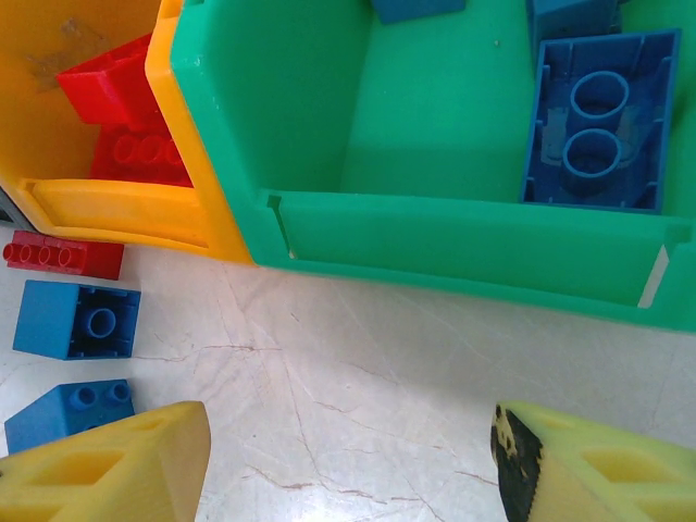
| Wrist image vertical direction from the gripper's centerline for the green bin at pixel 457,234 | Up. |
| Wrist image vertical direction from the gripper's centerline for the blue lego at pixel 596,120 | Up. |
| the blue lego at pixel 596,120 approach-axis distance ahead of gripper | 5 cm. |
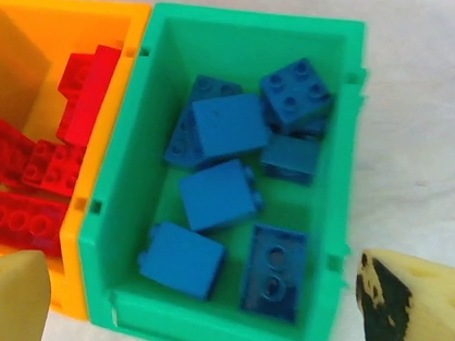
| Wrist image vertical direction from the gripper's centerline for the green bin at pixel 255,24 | Up. |
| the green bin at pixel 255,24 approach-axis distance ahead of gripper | 16 cm. |
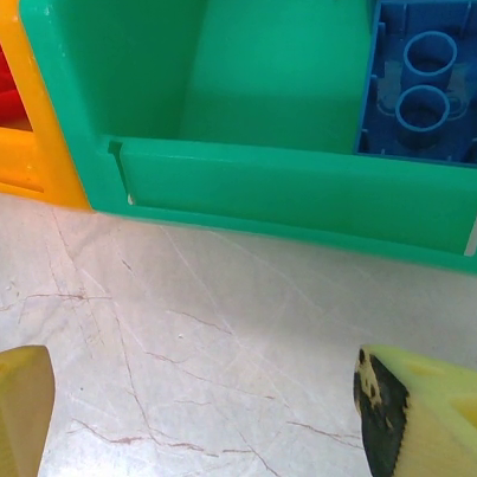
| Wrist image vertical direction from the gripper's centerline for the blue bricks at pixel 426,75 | Up. |
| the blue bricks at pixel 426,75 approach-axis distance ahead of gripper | 6 cm. |
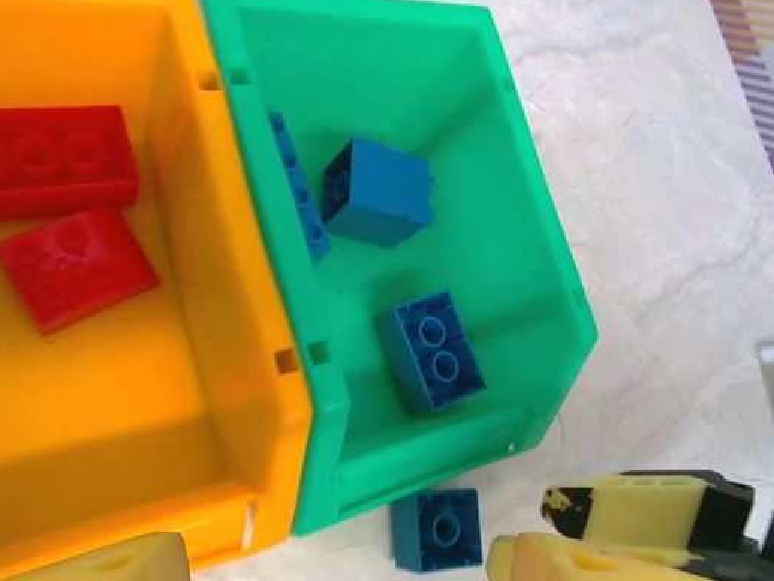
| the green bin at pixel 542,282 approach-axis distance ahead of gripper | 15 cm. |
